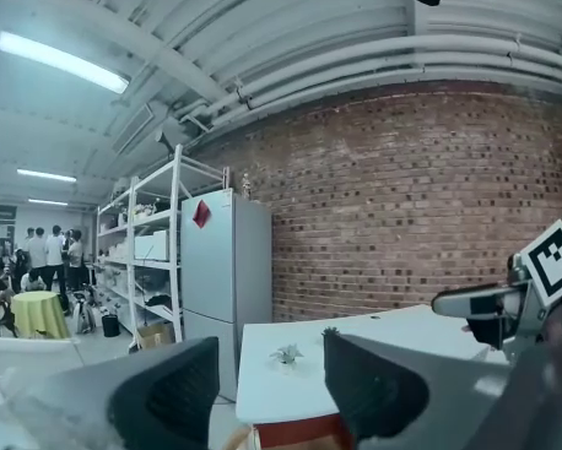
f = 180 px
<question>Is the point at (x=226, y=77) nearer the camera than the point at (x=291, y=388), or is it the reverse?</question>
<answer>The point at (x=291, y=388).</answer>
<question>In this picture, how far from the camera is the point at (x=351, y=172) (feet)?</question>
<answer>4.4 feet.</answer>
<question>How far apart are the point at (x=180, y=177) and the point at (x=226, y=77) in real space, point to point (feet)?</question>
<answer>3.6 feet.</answer>
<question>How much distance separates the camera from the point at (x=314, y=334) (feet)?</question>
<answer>2.5 feet.</answer>
